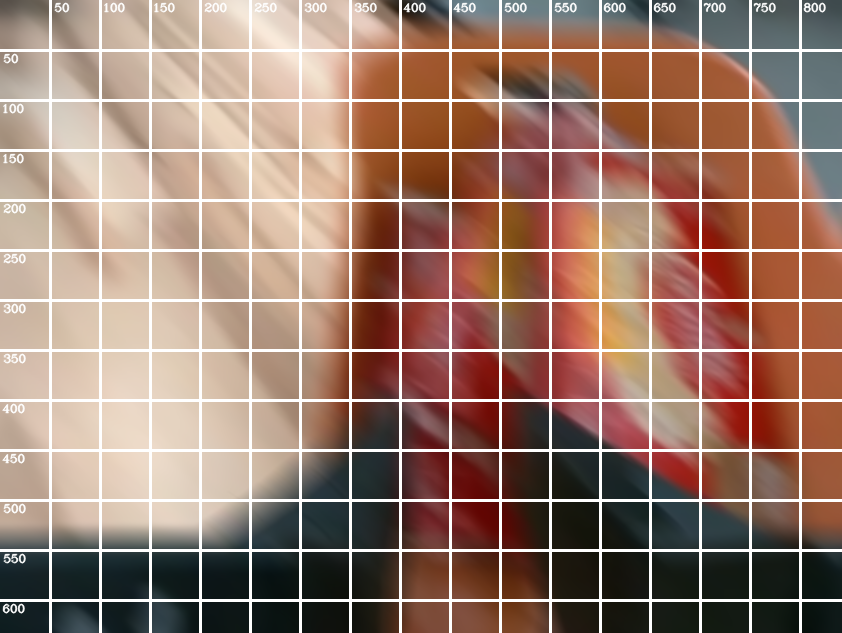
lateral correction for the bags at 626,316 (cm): right by 6.8
